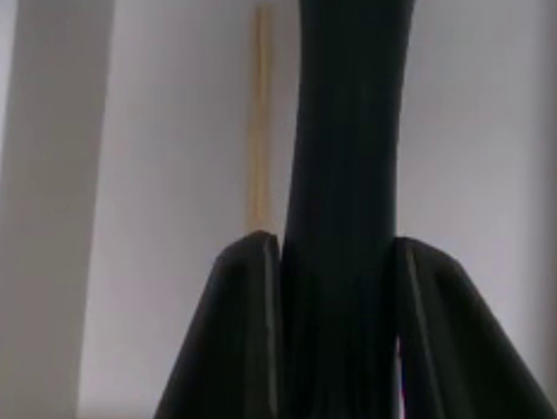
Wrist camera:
Estimate the distance between the camera and the open drawer near (x=137, y=334). Give it in cm. Answer: That's 53.6 cm.
Compute the depth of point (x=426, y=140) in camera coordinates. Give it in cm. Answer: It's roughly 51.8 cm from the lens.
Estimate the distance between the camera and point (x=486, y=80). Give it in cm. Answer: The depth is 51.6 cm.
please estimate depth for point (x=144, y=319)
Give it in cm. Answer: Point (x=144, y=319) sits about 53.7 cm away.
